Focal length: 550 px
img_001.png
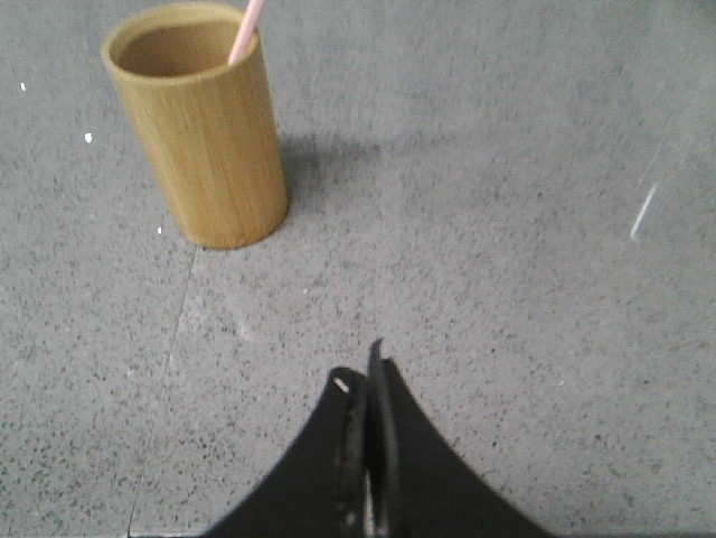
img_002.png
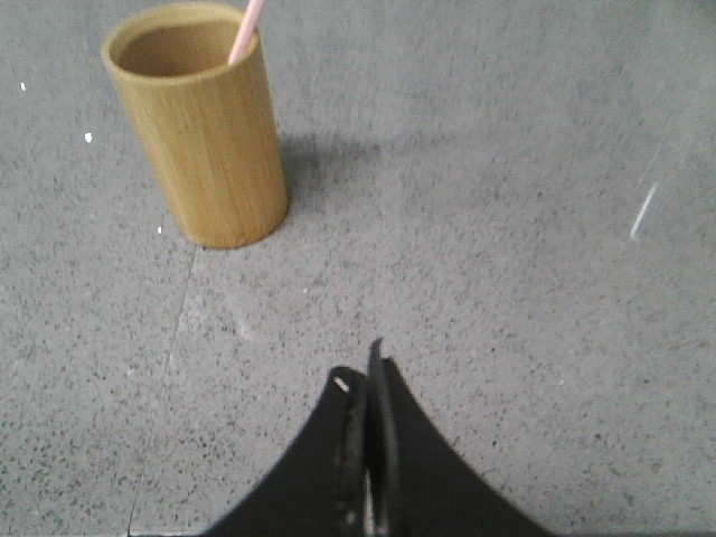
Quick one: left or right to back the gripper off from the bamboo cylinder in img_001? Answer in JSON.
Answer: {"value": "right"}
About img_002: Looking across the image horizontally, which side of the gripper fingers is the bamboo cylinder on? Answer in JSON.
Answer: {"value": "left"}
